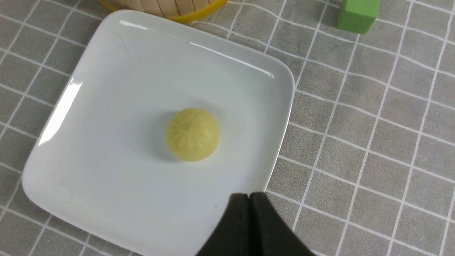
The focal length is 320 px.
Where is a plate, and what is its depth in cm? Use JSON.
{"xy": [106, 178], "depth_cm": 34.6}
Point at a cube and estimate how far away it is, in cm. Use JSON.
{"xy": [357, 25], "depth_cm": 37.7}
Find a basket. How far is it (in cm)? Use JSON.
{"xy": [182, 11], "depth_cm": 38.1}
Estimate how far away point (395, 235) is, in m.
0.333
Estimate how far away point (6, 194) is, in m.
0.353
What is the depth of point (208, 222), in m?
0.334
